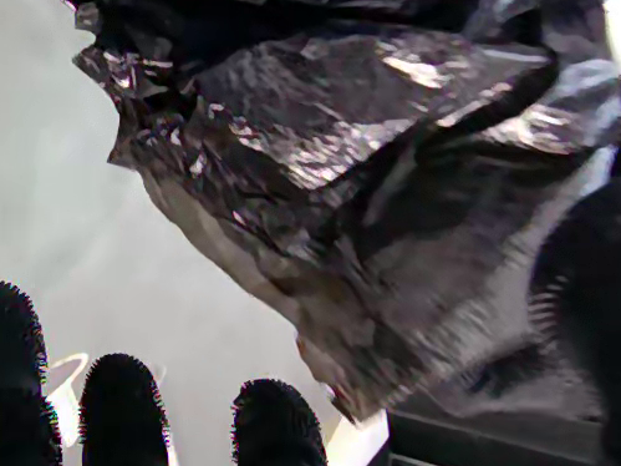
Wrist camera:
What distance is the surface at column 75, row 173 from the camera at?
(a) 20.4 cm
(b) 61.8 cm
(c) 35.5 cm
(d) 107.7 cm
(b)

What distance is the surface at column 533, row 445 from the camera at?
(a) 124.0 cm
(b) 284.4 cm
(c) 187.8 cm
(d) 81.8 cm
(b)

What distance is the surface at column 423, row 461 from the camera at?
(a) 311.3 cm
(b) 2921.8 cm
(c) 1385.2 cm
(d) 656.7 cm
(a)

